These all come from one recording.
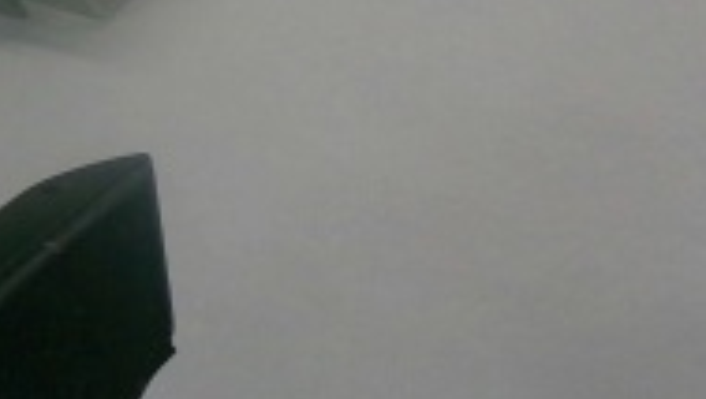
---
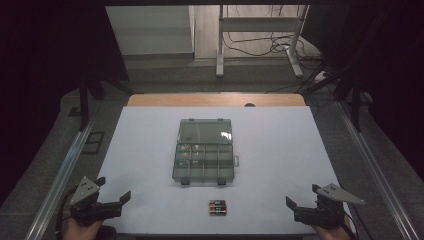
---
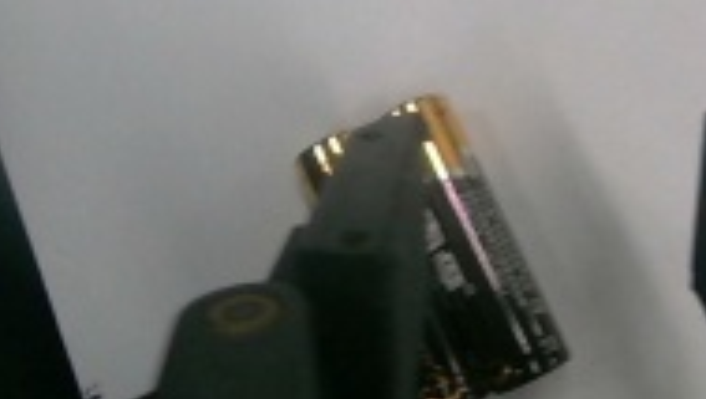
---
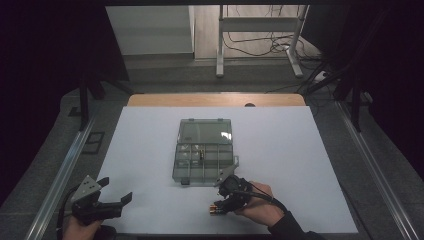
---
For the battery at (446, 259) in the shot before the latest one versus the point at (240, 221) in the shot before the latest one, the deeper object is the point at (240, 221) in the shot before the latest one.
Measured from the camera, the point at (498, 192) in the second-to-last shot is 6 inches away.
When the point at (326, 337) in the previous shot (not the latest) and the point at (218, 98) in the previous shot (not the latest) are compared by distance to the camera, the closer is the point at (326, 337) in the previous shot (not the latest).
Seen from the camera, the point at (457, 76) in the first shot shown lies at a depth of 9 inches.
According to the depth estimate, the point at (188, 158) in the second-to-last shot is 6 inches from the camera.
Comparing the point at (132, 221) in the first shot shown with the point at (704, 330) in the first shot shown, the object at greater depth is the point at (704, 330) in the first shot shown.
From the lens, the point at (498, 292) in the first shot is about 7 inches away.
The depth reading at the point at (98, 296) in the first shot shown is 3 inches.
